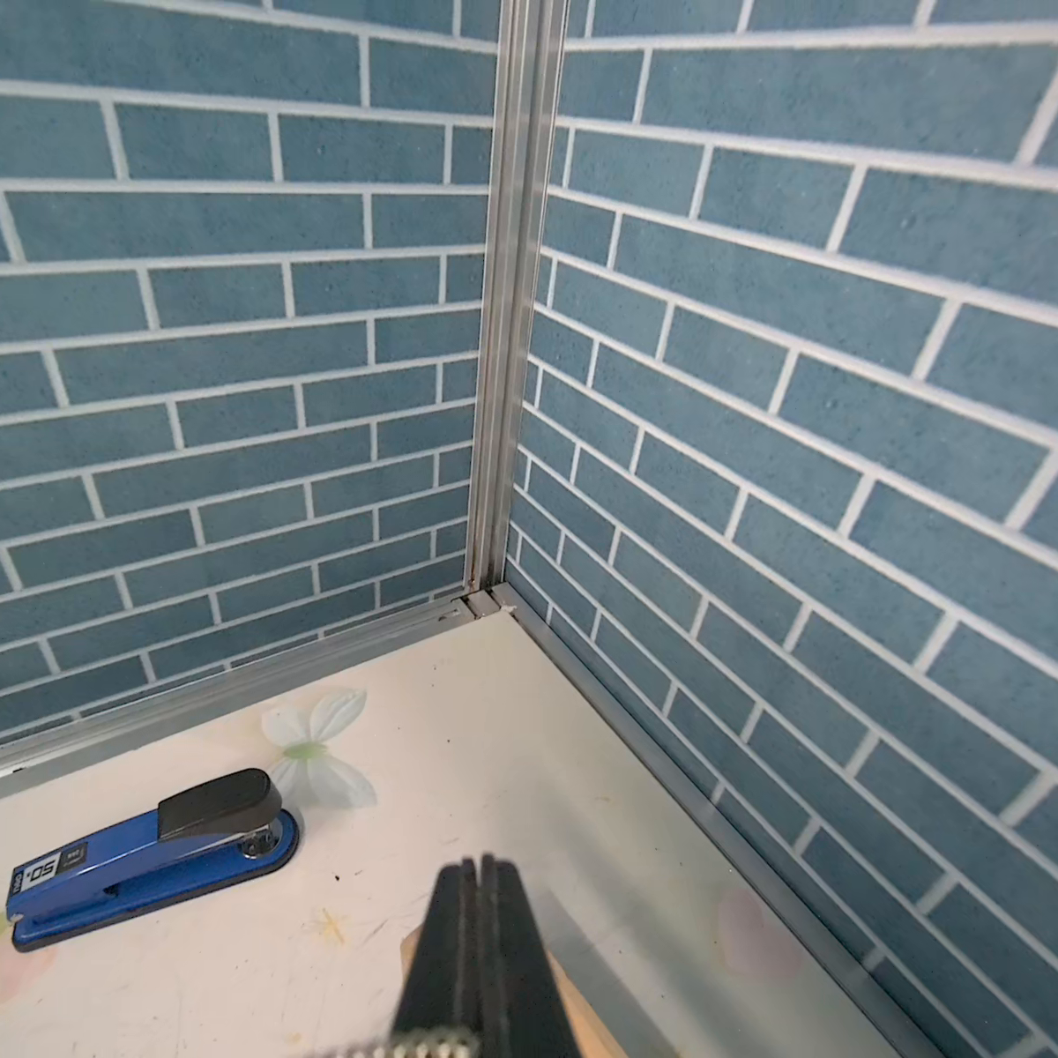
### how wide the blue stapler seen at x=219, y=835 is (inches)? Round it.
2 in.

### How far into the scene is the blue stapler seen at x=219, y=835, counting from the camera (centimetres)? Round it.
35 cm.

